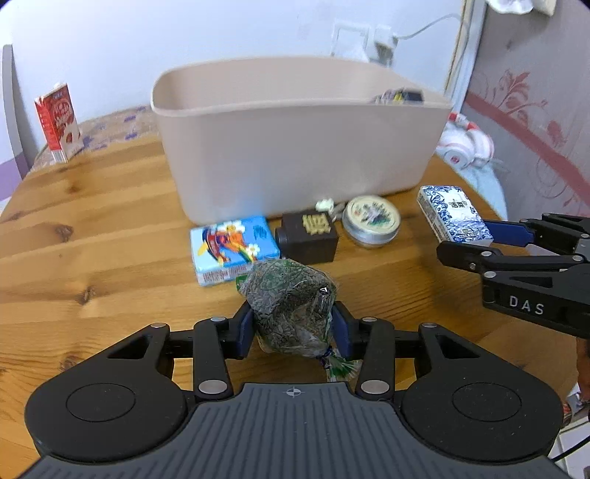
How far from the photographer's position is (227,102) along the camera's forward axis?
12.82 inches

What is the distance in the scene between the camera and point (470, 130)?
19.76 inches

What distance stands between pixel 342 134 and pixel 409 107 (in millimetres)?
68

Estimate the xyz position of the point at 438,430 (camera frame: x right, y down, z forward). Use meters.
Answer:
(0.030, 0.040, 0.041)

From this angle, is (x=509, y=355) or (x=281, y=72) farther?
(x=281, y=72)

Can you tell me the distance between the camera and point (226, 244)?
0.205m

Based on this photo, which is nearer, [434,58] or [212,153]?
[212,153]

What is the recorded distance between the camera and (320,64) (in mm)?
329

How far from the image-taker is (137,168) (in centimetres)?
31.3

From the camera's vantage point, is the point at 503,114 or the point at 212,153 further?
the point at 503,114

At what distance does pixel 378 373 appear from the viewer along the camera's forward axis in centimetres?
6.6

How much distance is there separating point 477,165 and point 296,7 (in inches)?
21.07

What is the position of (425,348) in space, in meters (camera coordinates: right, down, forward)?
(0.043, 0.035, 0.077)

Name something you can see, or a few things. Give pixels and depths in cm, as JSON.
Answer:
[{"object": "bag", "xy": [291, 306], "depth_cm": 13.3}, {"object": "small box", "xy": [308, 236], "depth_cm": 20.6}, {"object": "round tin", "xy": [371, 220], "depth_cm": 23.8}, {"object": "table", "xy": [92, 236], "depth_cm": 22.9}, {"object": "beige bin", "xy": [295, 147], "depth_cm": 19.4}]

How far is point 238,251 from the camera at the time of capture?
0.201 m

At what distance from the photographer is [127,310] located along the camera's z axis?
18.2cm

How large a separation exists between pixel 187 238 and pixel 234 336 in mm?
161

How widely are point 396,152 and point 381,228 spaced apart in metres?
0.075
